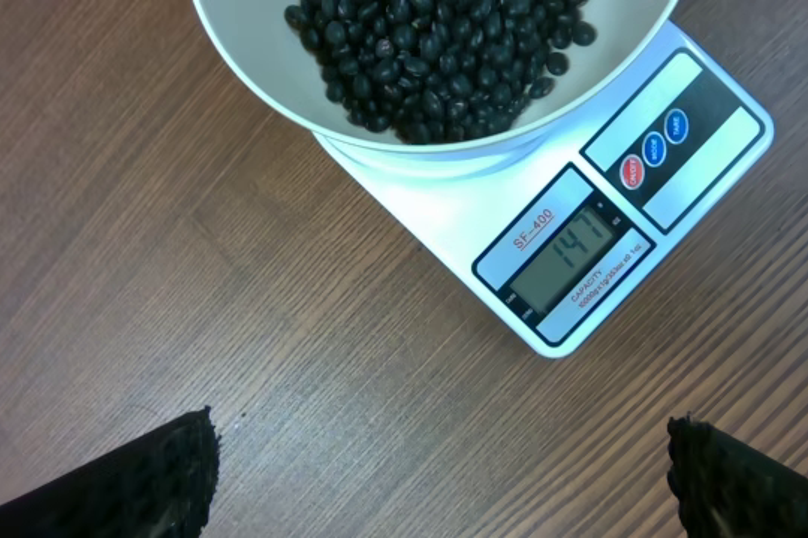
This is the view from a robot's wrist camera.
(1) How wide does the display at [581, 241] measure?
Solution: 2.2 centimeters
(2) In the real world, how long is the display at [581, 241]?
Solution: 5.1 centimeters
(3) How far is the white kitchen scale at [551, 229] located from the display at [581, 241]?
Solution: 1.5 centimeters
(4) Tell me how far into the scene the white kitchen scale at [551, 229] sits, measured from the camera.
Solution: 22.3 centimeters
